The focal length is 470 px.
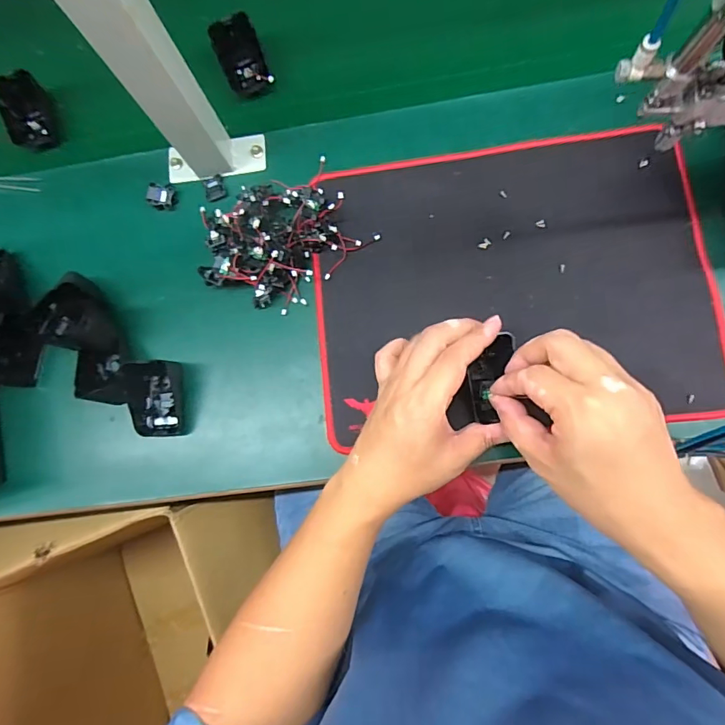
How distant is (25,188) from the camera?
0.468 meters

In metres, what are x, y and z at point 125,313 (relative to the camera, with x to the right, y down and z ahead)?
(-0.229, -0.047, 0.450)

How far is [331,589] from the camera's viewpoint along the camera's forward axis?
350 mm

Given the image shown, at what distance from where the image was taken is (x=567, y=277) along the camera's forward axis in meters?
0.416

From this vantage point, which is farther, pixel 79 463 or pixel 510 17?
pixel 510 17

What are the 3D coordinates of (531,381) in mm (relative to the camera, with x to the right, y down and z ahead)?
(114, 13, 316)

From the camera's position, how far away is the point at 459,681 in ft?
0.986

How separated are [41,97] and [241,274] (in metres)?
0.292

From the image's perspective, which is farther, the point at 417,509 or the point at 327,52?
the point at 417,509

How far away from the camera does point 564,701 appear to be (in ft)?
0.895

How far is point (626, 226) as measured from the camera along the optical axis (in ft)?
1.359

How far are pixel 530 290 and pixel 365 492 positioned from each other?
230 millimetres

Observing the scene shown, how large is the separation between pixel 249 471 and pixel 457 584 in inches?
8.38

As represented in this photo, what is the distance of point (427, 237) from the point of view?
435 millimetres

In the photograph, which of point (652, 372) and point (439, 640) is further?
point (652, 372)

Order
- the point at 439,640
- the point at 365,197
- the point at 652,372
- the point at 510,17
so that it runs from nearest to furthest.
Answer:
the point at 439,640, the point at 652,372, the point at 365,197, the point at 510,17

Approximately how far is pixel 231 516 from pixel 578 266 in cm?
48.5

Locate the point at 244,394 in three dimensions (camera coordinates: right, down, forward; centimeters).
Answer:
(-10.9, 2.9, 43.1)

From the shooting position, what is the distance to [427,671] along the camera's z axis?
31.3 cm

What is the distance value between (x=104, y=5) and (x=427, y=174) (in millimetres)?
276

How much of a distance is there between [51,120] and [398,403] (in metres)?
0.467

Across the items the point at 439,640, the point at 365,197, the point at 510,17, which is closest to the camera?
the point at 439,640

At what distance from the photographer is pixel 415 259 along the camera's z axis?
1.429 ft
